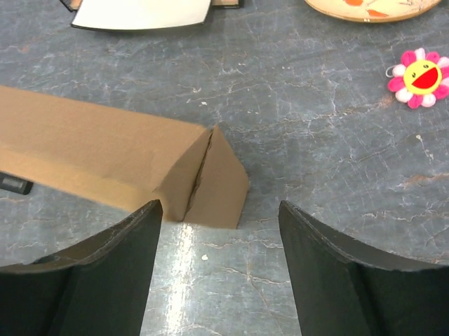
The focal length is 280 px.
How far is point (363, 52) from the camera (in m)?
0.351
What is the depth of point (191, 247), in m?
0.335
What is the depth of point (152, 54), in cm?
41.4
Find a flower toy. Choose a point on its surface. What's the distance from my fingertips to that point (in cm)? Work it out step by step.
Where the fingertips would meet: at (219, 207), depth ~ 14.9 cm
Flower toy: at (419, 80), depth ~ 31.0 cm
Ahead = object depth - fingertip depth = 31.0 - 14.9 = 16.1 cm
Right of the fingertips ~ 22.6 cm
Down from the fingertips ~ -12.1 cm
Distance = sqrt(ahead**2 + right**2 + down**2) = sqrt(16.1**2 + 22.6**2 + (-12.1)**2) = 30.3 cm
